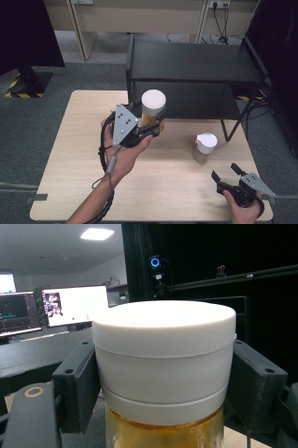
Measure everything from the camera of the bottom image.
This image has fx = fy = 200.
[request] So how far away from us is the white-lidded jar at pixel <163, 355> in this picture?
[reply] 6.1 cm from the camera.
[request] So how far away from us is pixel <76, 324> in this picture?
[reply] 176.0 cm from the camera.
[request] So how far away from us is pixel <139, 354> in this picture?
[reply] 6.2 cm from the camera.
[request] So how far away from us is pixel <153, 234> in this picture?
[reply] 125.6 cm from the camera.
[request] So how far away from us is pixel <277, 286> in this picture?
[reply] 86.6 cm from the camera.
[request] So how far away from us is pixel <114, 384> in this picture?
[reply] 7.0 cm from the camera.
